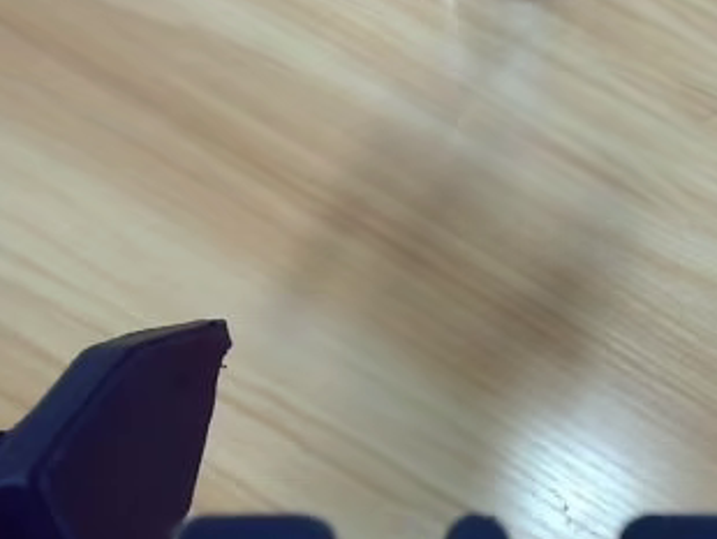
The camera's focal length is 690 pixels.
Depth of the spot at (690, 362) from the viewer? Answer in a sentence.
From the viewpoint of this photo, the spot at (690, 362) is 24.4 cm away.
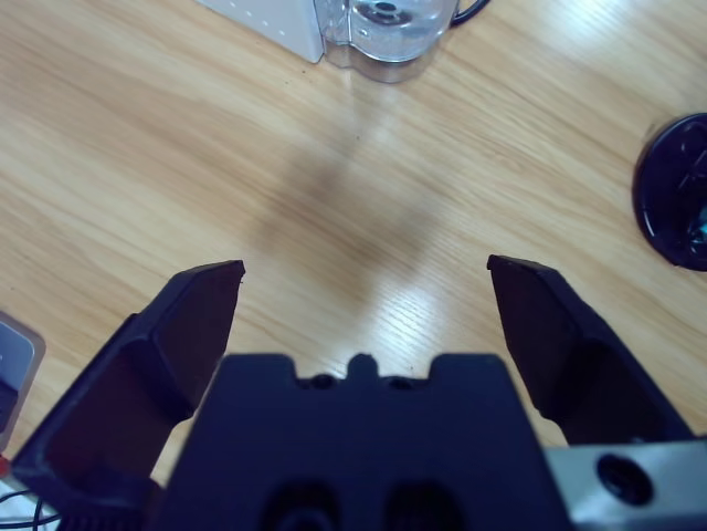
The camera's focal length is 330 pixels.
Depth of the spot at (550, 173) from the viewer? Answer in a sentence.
From the viewpoint of this photo, the spot at (550, 173) is 22.8 cm away.
